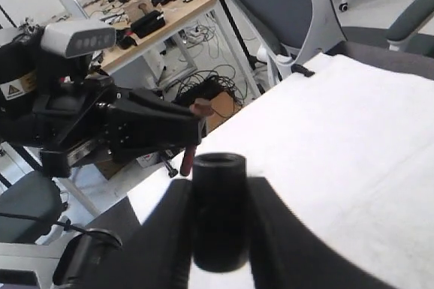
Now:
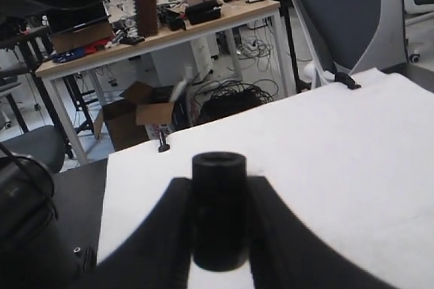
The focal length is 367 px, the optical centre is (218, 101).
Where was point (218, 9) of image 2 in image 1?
[161, 17]
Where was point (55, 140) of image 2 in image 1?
[45, 185]
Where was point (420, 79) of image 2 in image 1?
[360, 54]
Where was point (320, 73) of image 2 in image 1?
[274, 58]
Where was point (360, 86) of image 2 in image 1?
[314, 73]
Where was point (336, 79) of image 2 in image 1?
[293, 70]
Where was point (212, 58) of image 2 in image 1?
[161, 54]
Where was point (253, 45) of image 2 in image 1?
[196, 31]
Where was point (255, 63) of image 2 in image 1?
[204, 49]
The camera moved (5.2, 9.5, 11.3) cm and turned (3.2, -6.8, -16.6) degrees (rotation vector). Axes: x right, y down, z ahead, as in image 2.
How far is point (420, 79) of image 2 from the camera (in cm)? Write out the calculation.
Match in image 1: (360, 54)
Lens distortion: small
Without the rotation = (360, 54) rotated by (-3.2, 6.8, 16.6) degrees = (417, 124)
Parallax in y = 124 - 79 = 45 px
Pixels from centre = 124 - 101 = 23 px
Depth = (focal length * move down - pixels from centre * move ahead) / parallax = (367 * 9.5 - 23 * 11.3) / 45 = (3486.5 - 259.9) / 45 = 3226.6 / 45 = 71.7 cm
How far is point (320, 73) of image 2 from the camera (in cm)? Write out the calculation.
Match in image 1: (274, 58)
Lens distortion: small
Without the rotation = (274, 58) rotated by (-3.2, 6.8, 16.6) degrees = (326, 102)
Parallax in y = 102 - 73 = 29 px
Pixels from centre = 102 - 101 = 1 px
Depth = (focal length * move down - pixels from centre * move ahead) / parallax = (367 * 9.5 - 1 * 11.3) / 29 = (3486.5 - 11.3) / 29 = 3475.2 / 29 = 119.8 cm
